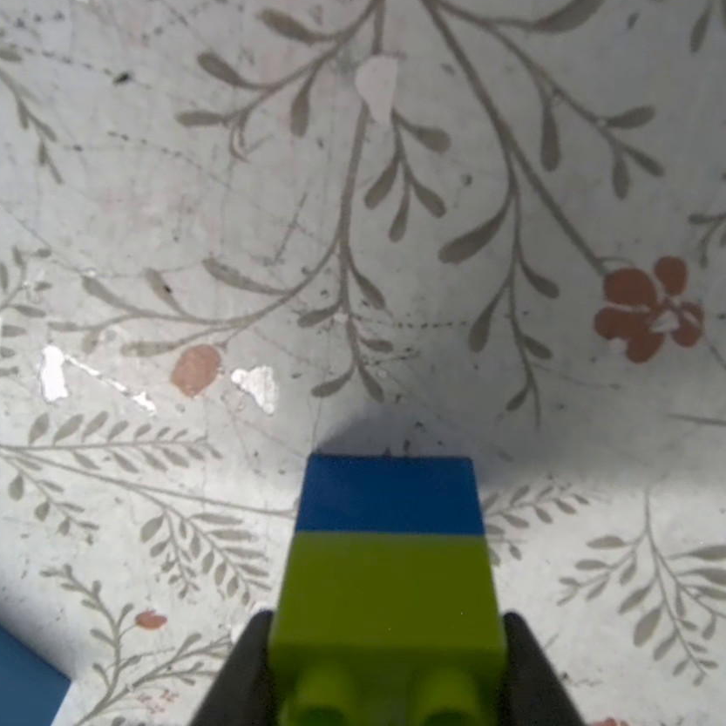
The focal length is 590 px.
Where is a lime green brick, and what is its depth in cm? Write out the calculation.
Pixel: (387, 642)
Opposite edges: (274, 675), (499, 683)
Span in the image = √((499 - 274)² + (683 - 675)²) = 225 px
Real span ≈ 3.0 cm
Depth = focal length × real span / span in the image = 590 × 3.0 / 225 = 7.9 cm
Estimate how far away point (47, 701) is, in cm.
12.9
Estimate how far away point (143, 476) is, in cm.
11.4
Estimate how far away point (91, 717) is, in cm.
14.0
